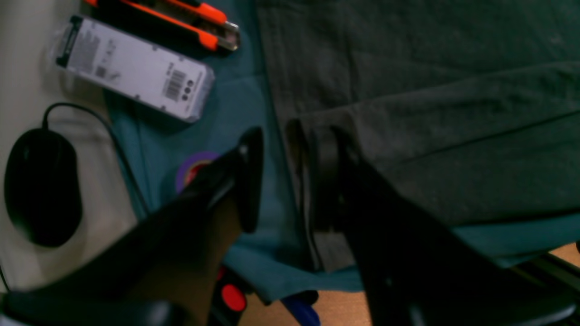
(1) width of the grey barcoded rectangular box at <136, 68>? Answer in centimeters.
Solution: Somewhere near 4.8 centimeters.
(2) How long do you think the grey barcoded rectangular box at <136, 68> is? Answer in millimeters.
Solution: It comes to about 137 millimeters.
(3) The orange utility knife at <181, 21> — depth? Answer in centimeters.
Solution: About 19.9 centimeters.
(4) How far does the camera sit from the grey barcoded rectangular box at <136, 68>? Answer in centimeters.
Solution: The depth is 19.7 centimeters.
